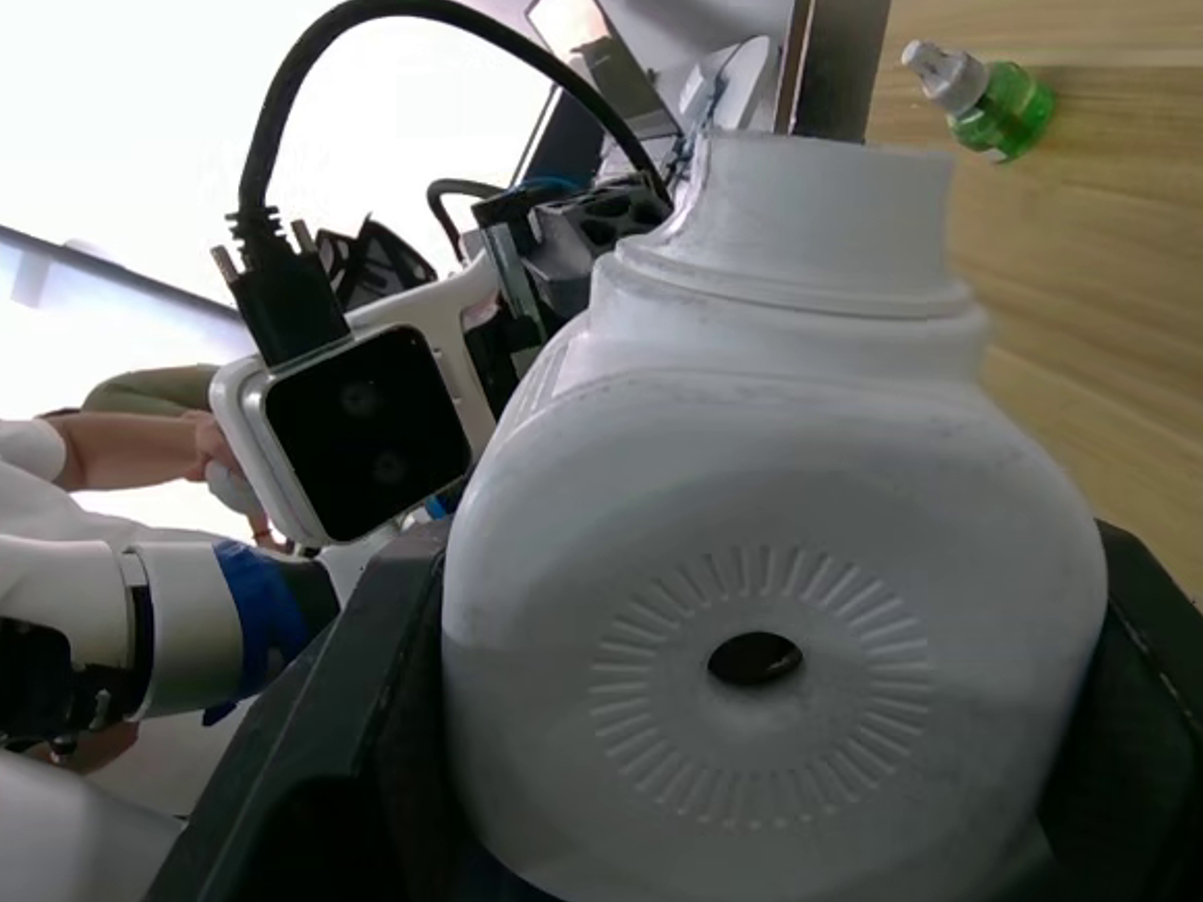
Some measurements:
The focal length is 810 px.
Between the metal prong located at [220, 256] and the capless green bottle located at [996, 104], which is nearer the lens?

The metal prong

